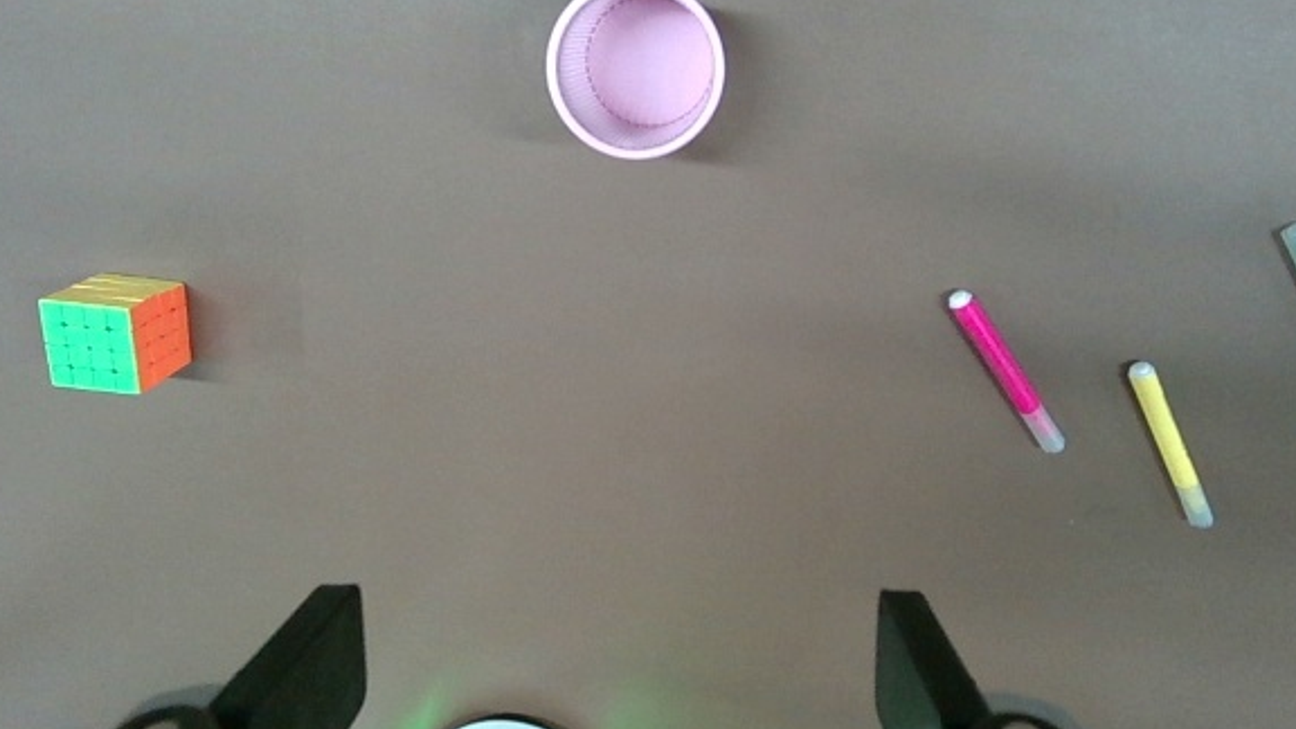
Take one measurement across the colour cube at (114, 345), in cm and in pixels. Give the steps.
Actual size: about 8.0 cm
Edge pixels: (114, 275), (114, 392)
Size in pixels = 392 - 275 = 117 px
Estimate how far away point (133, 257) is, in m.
0.591
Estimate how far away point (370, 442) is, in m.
0.625
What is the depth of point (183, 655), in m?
0.697
